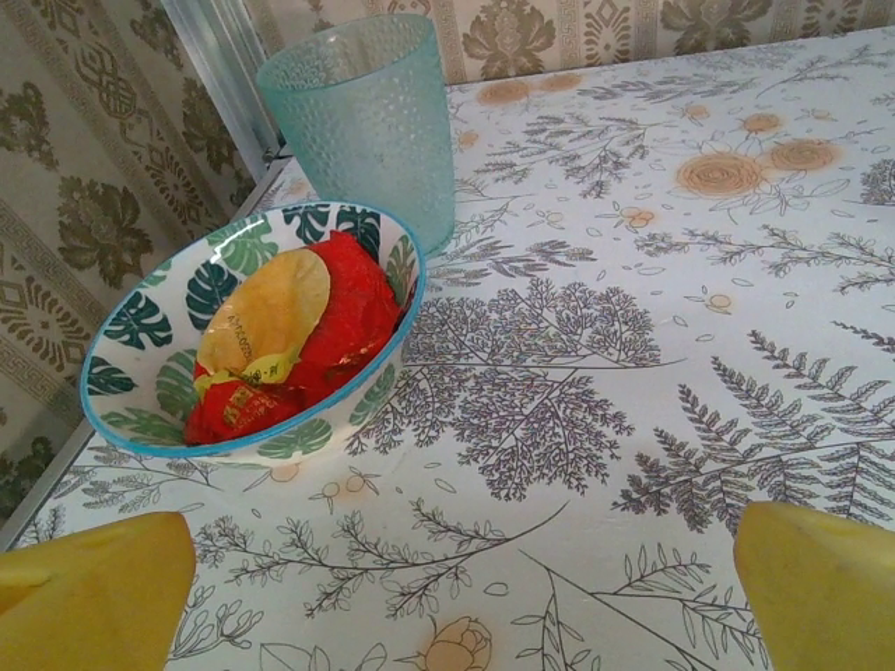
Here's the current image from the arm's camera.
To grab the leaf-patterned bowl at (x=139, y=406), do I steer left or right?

left

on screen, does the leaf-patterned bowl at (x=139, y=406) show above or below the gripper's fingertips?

above

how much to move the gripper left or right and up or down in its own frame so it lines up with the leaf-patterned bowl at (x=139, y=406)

left 4.3 inches / down 1.2 inches

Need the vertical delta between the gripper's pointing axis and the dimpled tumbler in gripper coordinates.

up 2.2 inches

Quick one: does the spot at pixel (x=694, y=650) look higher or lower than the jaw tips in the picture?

lower

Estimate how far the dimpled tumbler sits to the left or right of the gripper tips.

left 1.4 inches

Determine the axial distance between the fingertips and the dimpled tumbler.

roughly 6.2 inches

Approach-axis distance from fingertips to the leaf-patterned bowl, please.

roughly 3.4 inches

